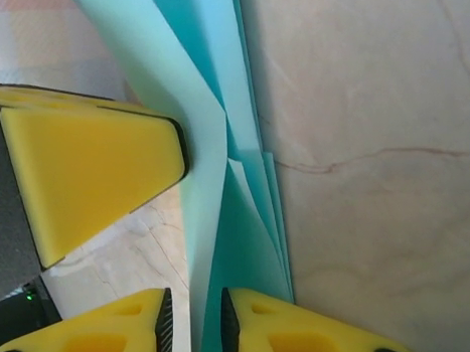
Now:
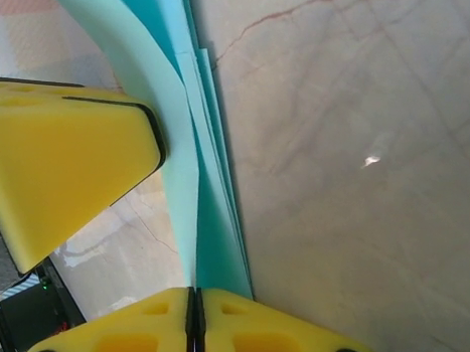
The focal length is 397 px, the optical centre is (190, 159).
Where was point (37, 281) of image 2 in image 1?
[21, 289]
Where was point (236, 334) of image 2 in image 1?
on the gripper
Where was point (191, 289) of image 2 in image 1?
on the gripper
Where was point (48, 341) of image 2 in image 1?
on the gripper
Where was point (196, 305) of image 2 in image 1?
on the gripper
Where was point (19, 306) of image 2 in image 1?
out of view
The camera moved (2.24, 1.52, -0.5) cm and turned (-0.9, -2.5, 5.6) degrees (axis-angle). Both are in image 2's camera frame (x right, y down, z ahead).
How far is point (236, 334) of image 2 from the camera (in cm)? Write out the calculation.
In image 1: it moves with the camera, so can't triangulate
Estimated depth: about 6.9 cm
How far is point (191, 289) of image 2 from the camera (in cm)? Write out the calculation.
In image 1: it moves with the camera, so can't triangulate
Estimated depth: about 8.9 cm
